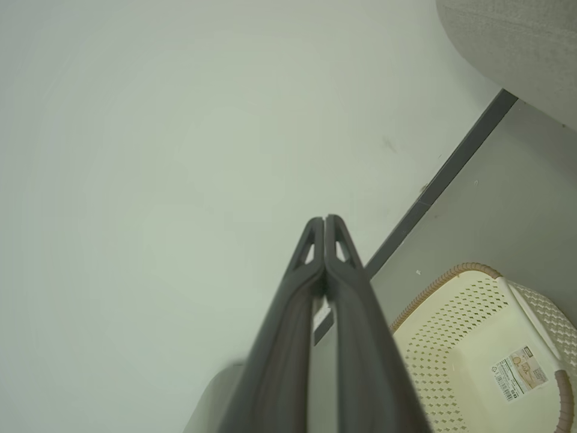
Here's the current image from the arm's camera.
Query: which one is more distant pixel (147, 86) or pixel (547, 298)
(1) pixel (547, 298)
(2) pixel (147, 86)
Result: 2
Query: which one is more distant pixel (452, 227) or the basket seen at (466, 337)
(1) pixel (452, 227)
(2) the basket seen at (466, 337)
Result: 1
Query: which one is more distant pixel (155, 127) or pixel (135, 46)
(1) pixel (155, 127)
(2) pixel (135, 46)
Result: 1
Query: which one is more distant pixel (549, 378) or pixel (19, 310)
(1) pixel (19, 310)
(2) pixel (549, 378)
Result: 1
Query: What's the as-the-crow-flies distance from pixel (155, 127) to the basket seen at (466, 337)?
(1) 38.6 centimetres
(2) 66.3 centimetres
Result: 2
